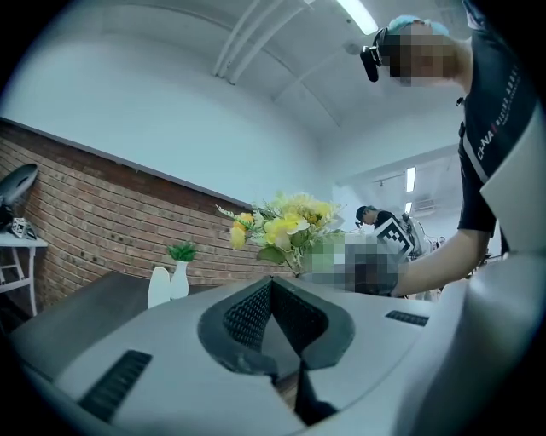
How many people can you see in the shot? Two people
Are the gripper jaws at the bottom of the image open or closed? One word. Open
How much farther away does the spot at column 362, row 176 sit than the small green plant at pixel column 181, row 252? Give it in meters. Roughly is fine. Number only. 1.0
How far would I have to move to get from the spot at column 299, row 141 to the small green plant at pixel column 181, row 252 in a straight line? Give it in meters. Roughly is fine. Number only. 1.9
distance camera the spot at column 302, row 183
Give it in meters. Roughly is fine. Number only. 1.5
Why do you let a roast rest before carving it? Resting lets the juices settle back into the meat so less runs out when you cut it.
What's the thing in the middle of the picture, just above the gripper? It's a bunch of yellow and white flowers with green leaves.
